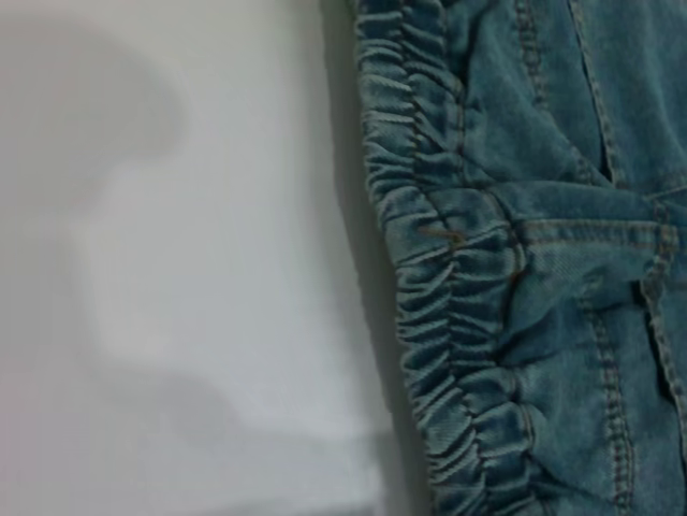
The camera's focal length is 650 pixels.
Operator: How far into the scene is the crinkled waistband near 451,312, counting from the camera? No need to be exact. Reply in plain English.
Robot: Approximately 24 centimetres.
Operator: Is it the case that the spot at 512,433 is closer to the camera than the spot at 49,477? Write 1 for yes and 0 for no.
Robot: 0
Operator: Quick one: depth of the spot at 244,313? No need to be exact. Reply in plain English.
Robot: 22 centimetres or so.
Operator: From this vantage point, how far off is the spot at 446,30? No need to be exact. Reply in plain English.
Robot: About 28 centimetres from the camera.
Operator: Distance, the spot at 512,433 to the crinkled waistband near 451,312? No need to be exact. Reply in plain English.
Robot: It's about 5 centimetres.
Operator: Say how far the spot at 440,224 is from the spot at 446,30. No need to be exact. Reply in plain English.
Robot: It comes to 9 centimetres.
Operator: How much distance separates the camera from the spot at 440,224? No need to be exact. Reply in plain English.
Robot: Roughly 24 centimetres from the viewpoint.
Operator: Tell me the distance from the camera to the spot at 430,200. No need to be exact. Reply in plain English.
Robot: It's about 25 centimetres away.
